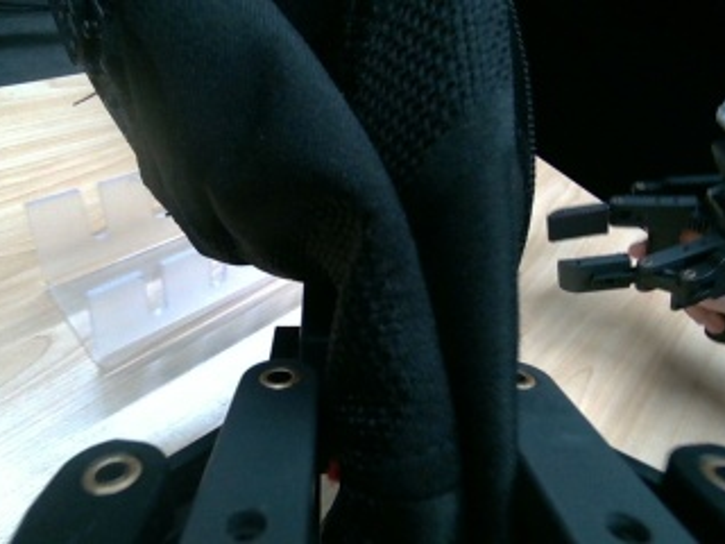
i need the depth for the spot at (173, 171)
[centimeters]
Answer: Approx. 8 centimeters
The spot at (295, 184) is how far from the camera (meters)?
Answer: Approx. 0.07 meters
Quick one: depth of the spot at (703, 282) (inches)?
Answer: Approx. 12 inches
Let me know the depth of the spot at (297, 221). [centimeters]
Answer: Approx. 7 centimeters
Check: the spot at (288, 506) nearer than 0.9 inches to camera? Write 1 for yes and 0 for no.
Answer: 0
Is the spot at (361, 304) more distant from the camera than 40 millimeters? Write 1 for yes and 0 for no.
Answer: 1
